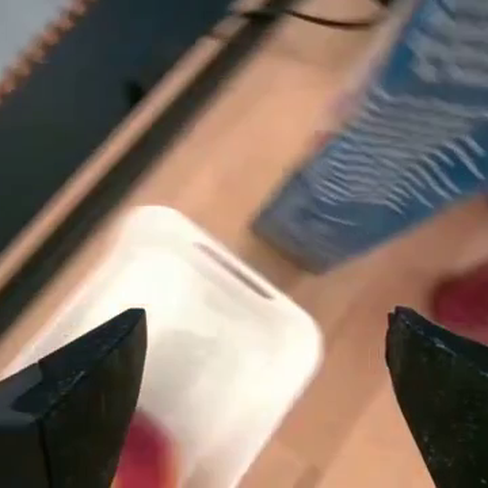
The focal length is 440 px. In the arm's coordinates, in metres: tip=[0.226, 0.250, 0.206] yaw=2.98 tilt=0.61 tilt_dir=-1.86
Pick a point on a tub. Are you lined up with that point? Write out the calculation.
Tub: pixel (189, 338)
Spot straight below the gripper: (209, 349)
Gap right in the image ≈ -0.014 m
Gap up in the image ≈ 0.008 m
Image right, in the arm's axes = (cos(yaw), sin(yaw)) = (cos(2.98), sin(2.98)) = (-0.987, 0.161)
Image up, in the arm's axes = (-sin(yaw), cos(yaw)) = (-0.161, -0.987)
Move = gap right × image right + gap up × image up = -0.014 × (-0.987, 0.161) + 0.008 × (-0.161, -0.987) = (0.013, -0.010) m
Goal = tip + move = (0.226, 0.250) + (0.013, -0.010) = (0.239, 0.240) m
Length of the move = √(0.013² + (-0.010)²) = 0.016 m
Lined up (within 0.02 m)? 0.016 < 0.02, so yes
